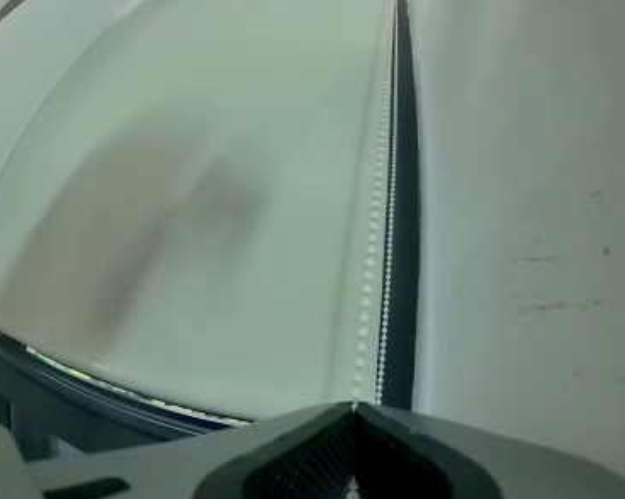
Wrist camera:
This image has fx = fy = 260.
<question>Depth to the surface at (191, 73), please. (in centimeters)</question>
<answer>Roughly 33.5 centimeters from the viewpoint.</answer>
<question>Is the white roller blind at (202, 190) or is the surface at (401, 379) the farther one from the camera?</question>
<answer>Looks like the white roller blind at (202, 190).</answer>
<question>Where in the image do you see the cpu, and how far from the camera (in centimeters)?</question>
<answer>This photo doesn't show any cpu.</answer>
